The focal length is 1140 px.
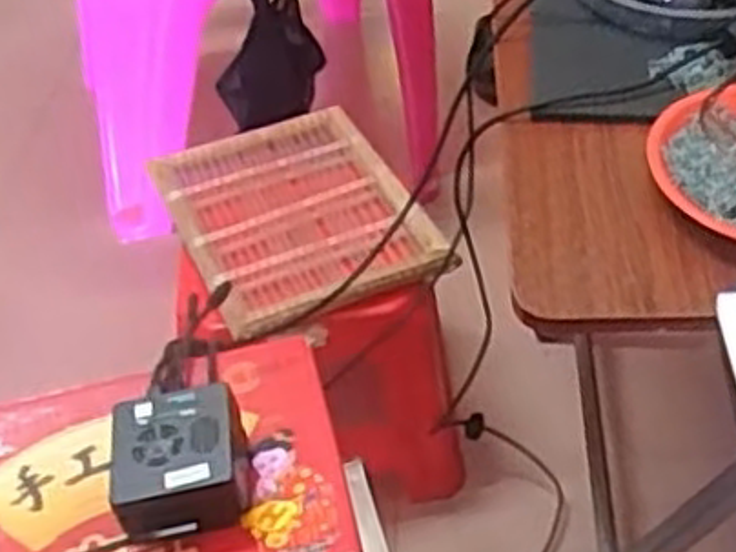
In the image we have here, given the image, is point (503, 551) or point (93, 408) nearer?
point (93, 408)

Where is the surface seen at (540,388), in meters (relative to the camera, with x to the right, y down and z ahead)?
(0.219, 0.143, 1.442)

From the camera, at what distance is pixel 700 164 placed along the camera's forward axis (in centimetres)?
80.2

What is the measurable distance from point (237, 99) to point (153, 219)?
230 mm

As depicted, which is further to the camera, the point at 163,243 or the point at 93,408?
the point at 163,243

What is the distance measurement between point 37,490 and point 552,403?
796 millimetres

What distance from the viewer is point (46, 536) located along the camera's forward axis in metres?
0.767

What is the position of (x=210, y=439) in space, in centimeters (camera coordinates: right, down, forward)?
(-9.3, 9.9, 72.5)

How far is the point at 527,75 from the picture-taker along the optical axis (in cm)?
100.8

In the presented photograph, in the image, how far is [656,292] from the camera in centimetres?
73.0

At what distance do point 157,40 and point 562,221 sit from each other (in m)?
0.894

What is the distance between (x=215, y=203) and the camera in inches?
48.77

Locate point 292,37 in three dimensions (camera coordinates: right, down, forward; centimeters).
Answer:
(-9.7, -31.2, 149.7)

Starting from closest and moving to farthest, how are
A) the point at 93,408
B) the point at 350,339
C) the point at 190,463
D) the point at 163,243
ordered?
the point at 190,463 < the point at 93,408 < the point at 350,339 < the point at 163,243

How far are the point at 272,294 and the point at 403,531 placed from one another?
0.305 m

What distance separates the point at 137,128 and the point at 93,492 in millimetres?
951

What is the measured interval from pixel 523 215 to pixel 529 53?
245 mm

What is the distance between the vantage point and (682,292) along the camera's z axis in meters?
0.729

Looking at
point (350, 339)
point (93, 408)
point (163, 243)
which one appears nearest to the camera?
point (93, 408)

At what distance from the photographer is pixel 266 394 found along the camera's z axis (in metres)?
0.810

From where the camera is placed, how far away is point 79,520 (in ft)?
2.536

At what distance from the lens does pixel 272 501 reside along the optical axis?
29.28 inches
